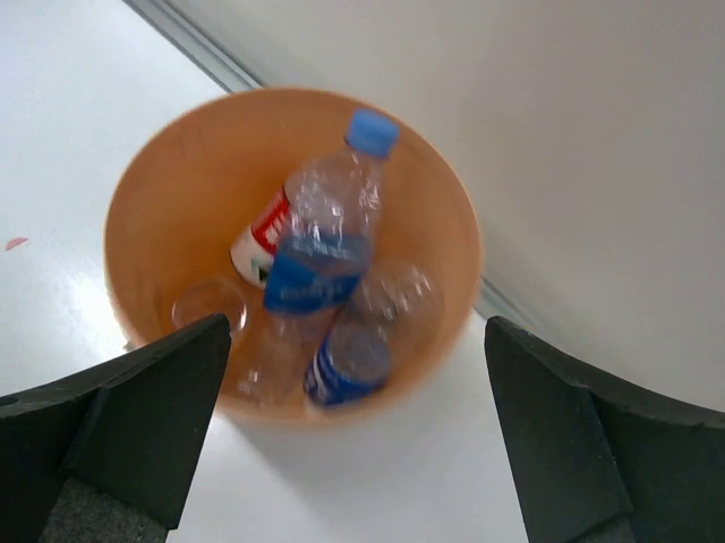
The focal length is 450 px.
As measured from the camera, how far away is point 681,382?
1.490ft

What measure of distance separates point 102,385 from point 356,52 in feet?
1.544

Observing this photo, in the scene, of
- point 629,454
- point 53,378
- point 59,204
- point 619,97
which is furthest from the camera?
point 59,204

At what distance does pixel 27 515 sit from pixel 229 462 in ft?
1.312

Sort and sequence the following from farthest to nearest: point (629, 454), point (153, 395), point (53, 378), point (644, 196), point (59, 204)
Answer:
point (59, 204) → point (53, 378) → point (644, 196) → point (153, 395) → point (629, 454)

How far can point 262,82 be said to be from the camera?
2.085 ft

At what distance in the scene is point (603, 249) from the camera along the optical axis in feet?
1.375

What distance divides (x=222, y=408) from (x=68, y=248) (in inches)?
14.55

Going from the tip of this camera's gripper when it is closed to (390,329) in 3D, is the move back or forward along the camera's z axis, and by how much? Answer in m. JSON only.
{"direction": "forward", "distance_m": 0.199}

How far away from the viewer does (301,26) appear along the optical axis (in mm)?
513

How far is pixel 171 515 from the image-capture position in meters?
0.108

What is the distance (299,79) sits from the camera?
581mm

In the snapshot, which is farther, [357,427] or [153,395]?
[357,427]

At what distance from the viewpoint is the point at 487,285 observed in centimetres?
57.6

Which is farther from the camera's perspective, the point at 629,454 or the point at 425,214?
the point at 425,214

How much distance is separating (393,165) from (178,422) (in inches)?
10.90

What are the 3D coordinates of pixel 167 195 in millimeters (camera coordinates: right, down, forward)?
(-145, -51, 311)

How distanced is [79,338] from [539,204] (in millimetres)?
481

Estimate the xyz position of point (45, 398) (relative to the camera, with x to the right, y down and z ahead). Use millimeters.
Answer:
(-58, 23, 78)

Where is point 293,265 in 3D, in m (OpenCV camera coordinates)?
(-0.055, -0.002, 0.312)

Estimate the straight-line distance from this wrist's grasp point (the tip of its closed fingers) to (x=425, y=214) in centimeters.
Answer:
21.8

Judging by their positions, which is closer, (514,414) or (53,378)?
(514,414)

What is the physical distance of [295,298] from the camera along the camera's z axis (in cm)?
32.9

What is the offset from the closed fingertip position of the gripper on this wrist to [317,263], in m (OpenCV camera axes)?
(-0.032, -0.023, 0.162)

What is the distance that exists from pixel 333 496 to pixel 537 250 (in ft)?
1.082

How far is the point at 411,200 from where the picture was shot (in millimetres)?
358

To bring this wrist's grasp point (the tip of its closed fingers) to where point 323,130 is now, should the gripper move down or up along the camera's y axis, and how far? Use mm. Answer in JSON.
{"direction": "up", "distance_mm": 126}
